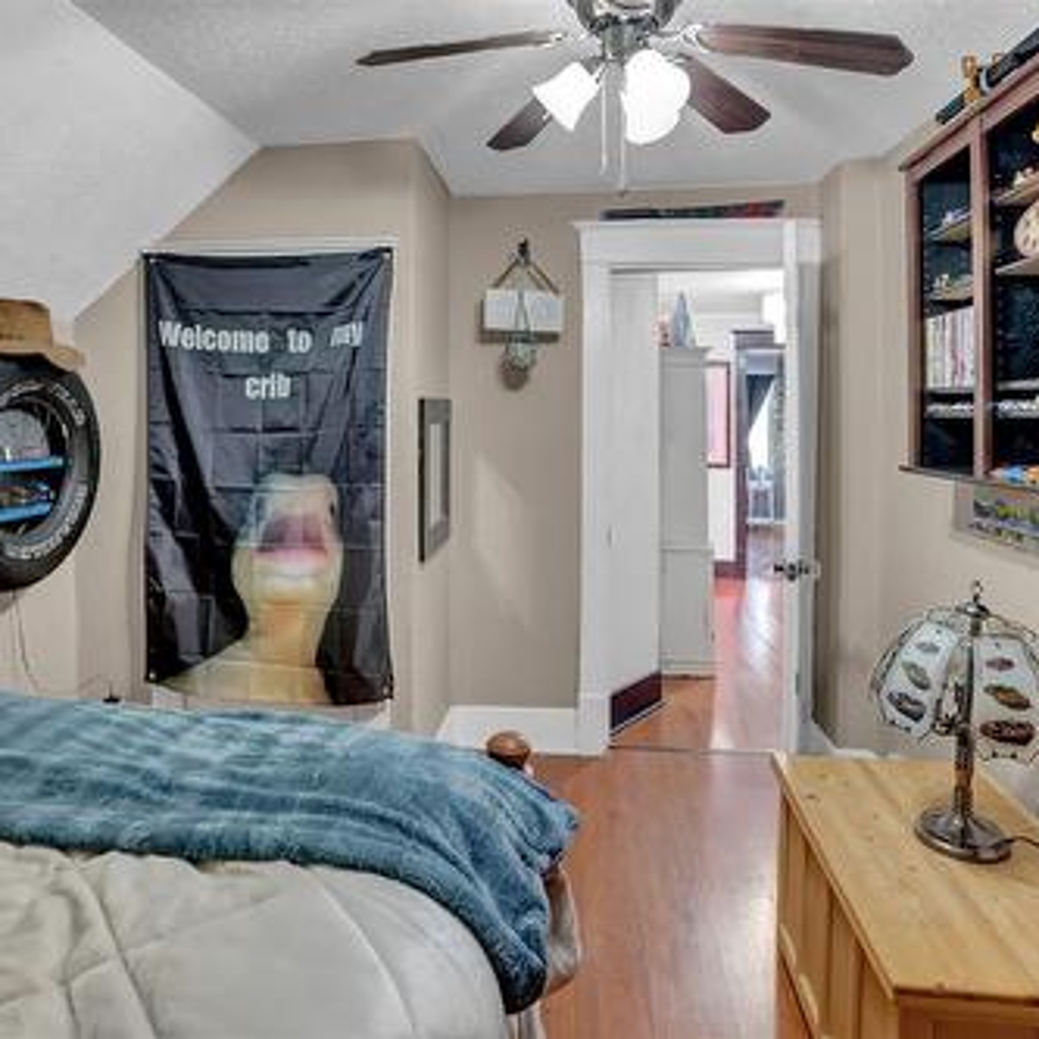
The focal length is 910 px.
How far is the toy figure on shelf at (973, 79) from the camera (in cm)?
227.1
